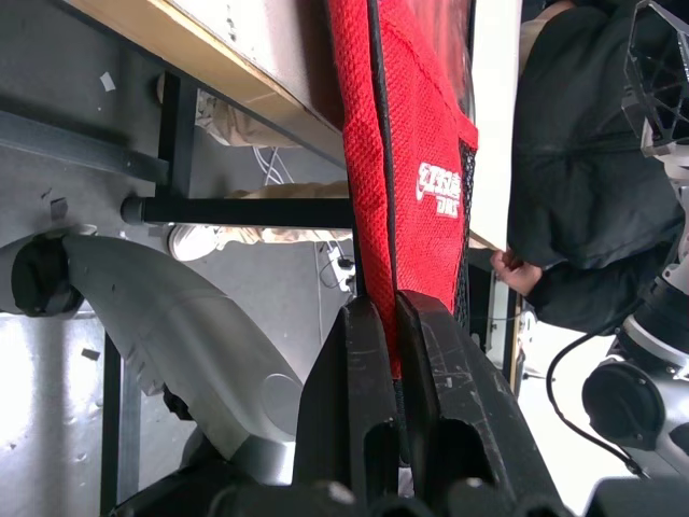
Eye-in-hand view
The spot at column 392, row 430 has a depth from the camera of 6 cm.
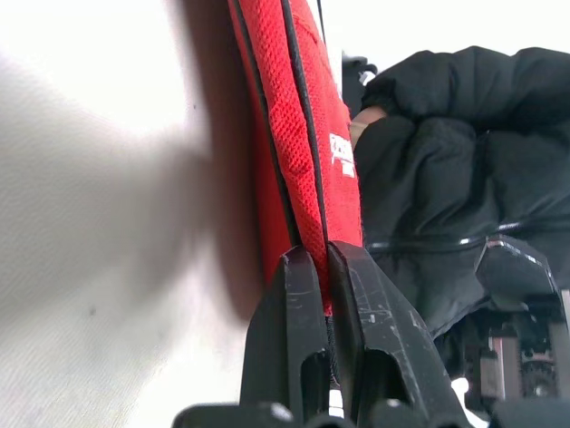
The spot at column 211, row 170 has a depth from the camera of 14 cm.
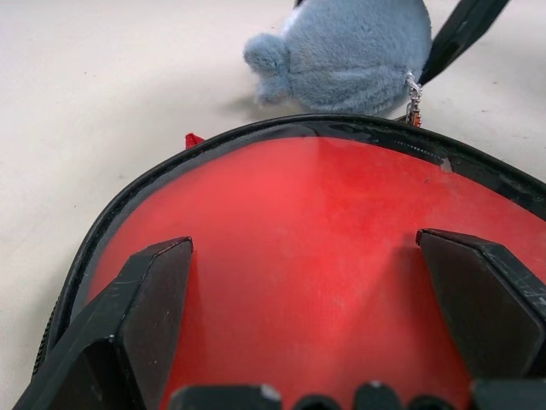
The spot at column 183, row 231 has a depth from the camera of 11 cm.
